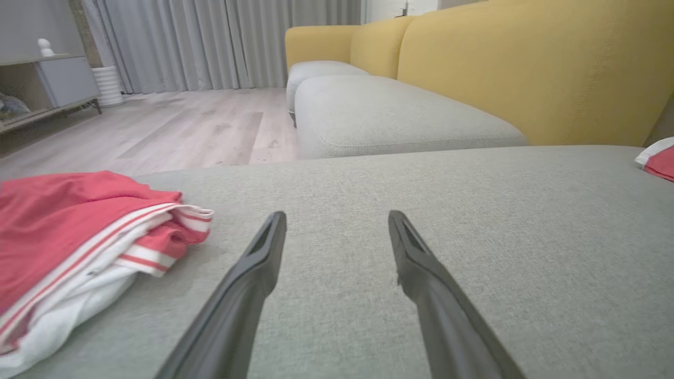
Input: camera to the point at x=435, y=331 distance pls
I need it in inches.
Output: 2.6 inches.
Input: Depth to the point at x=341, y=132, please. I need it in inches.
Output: 23.7 inches.
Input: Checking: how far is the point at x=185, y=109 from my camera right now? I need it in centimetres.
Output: 230.0 centimetres.
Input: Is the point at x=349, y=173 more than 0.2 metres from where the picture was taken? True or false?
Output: True.
